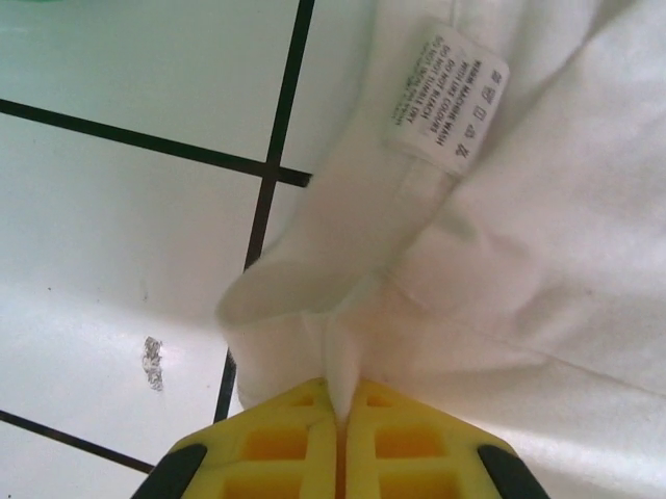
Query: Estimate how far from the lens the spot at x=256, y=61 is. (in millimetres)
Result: 105 millimetres.
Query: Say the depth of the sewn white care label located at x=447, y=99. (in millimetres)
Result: 97 millimetres.
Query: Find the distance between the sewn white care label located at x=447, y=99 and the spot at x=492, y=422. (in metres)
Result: 0.081 metres.
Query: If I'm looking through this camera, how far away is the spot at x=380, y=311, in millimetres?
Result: 103 millimetres.
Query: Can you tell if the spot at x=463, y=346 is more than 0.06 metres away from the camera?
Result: Yes.
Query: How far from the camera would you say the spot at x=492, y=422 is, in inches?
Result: 4.1 inches.
